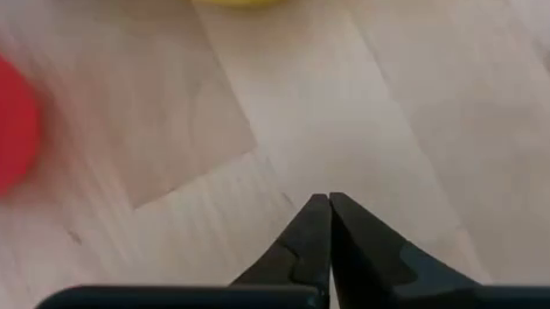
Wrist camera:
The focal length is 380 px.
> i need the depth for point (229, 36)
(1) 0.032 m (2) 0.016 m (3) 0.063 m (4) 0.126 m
4
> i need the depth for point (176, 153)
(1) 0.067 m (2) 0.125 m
2
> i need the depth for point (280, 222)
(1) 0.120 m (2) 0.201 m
1
